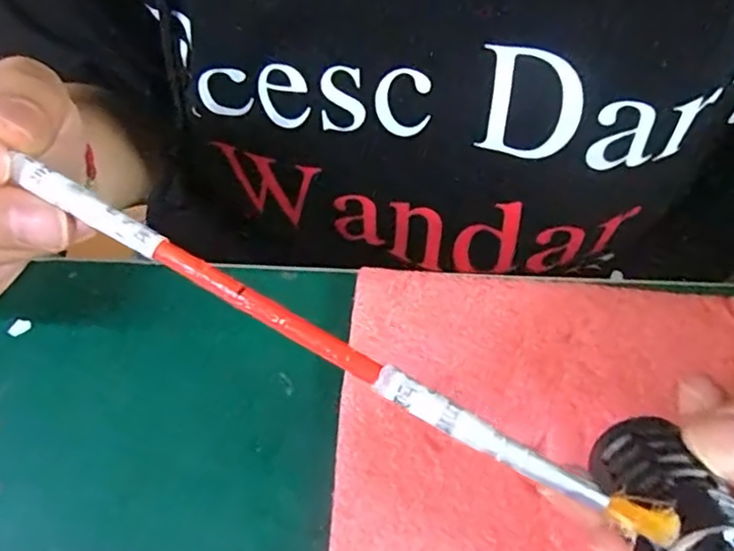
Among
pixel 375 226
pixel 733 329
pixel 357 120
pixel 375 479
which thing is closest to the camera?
pixel 375 479

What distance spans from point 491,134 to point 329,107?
0.064m

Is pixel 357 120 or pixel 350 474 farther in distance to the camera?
pixel 357 120

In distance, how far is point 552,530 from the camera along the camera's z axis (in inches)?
7.26

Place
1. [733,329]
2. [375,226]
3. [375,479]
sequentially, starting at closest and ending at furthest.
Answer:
1. [375,479]
2. [733,329]
3. [375,226]

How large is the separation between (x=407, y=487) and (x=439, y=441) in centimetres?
1.7

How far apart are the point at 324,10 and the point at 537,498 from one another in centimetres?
17.8

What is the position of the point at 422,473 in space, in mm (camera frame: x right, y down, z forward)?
(16, 57, 188)

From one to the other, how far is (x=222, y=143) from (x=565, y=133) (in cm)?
14.4

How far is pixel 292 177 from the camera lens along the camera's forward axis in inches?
10.69

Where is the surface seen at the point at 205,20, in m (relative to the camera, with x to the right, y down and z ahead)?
(-0.063, -0.099, 0.230)

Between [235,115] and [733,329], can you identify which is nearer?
[733,329]

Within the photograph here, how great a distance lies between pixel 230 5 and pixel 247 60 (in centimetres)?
2.1

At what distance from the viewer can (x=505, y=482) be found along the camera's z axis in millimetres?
189

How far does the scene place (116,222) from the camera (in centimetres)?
13.8

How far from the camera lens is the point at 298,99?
240 mm

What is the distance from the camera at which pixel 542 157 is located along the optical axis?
227mm

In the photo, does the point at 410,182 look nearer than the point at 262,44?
No

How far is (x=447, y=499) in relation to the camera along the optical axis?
0.608 feet

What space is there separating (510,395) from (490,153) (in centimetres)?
9.3

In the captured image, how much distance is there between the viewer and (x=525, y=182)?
0.236m

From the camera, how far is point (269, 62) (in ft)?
0.766

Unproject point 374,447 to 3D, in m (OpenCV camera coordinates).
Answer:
(0.002, 0.051, 0.189)
